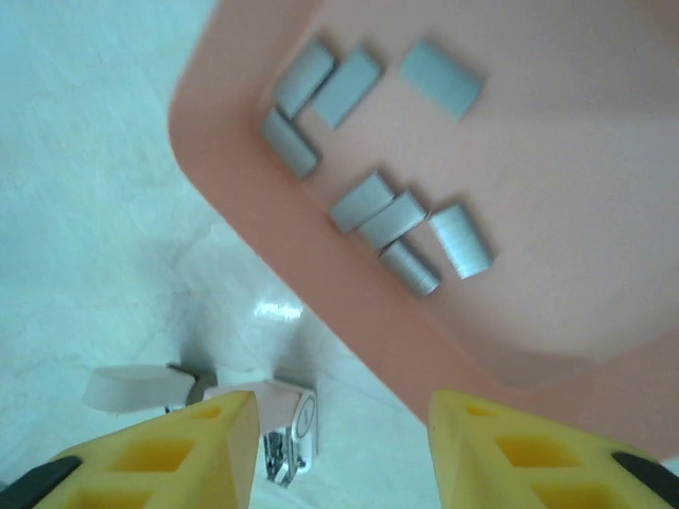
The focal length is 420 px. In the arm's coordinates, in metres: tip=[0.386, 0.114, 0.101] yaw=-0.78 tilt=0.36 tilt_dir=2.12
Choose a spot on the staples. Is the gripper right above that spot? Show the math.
Staples: pixel (395, 222)
Where the gripper would land: (414, 266)
Gap right in the picture ≈ -0.008 m
Gap up in the picture ≈ 0.018 m
Picture right, in the arm's axes = (cos(yaw), sin(yaw)) = (cos(-0.78), sin(-0.78)) = (0.711, -0.703)
Picture up, in the arm's axes = (-sin(yaw), cos(yaw)) = (0.703, 0.711)
Move = gap right × picture right + gap up × picture up = -0.008 × (0.711, -0.703) + 0.018 × (0.703, 0.711) = (0.007, 0.018) m
New position = tip + move = (0.386, 0.114) + (0.007, 0.018) = (0.393, 0.132) m
Length of the move = √(0.007² + 0.018²) = 0.019 m
Lined up (within 0.02 m)? 0.019 < 0.02, so yes
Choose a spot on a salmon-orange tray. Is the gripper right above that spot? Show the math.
Salmon-orange tray: pixel (552, 319)
Where the gripper would land: (414, 266)
Gap right in the picture ≈ 0.054 m
Gap up in the picture ≈ -0.016 m
Picture right, in the arm's axes = (cos(yaw), sin(yaw)) = (cos(-0.78), sin(-0.78)) = (0.711, -0.703)
Picture up, in the arm's axes = (-sin(yaw), cos(yaw)) = (0.703, 0.711)
Move = gap right × picture right + gap up × picture up = 0.054 × (0.711, -0.703) + (-0.016) × (0.703, 0.711) = (0.027, -0.049) m
New position = tip + move = (0.386, 0.114) + (0.027, -0.049) = (0.413, 0.065) m
Length of the move = √(0.027² + (-0.049)²) = 0.056 m
Lined up (within 0.02 m)? 0.056 ≥ 0.02, so no
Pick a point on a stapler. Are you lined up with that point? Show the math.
Stapler: pixel (289, 423)
Where the gripper would land: (414, 266)
Gap right in the picture ≈ -0.051 m
Gap up in the picture ≈ -0.079 m
Picture right, in the arm's axes = (cos(yaw), sin(yaw)) = (cos(-0.78), sin(-0.78)) = (0.711, -0.703)
Picture up, in the arm's axes = (-sin(yaw), cos(yaw)) = (0.703, 0.711)
Move = gap right × picture right + gap up × picture up = -0.051 × (0.711, -0.703) + (-0.079) × (0.703, 0.711) = (-0.092, -0.020) m
New position = tip + move = (0.386, 0.114) + (-0.092, -0.020) = (0.294, 0.094) m
Length of the move = √((-0.092)² + (-0.020)²) = 0.094 m
Lined up (within 0.02 m)? 0.094 ≥ 0.02, so no
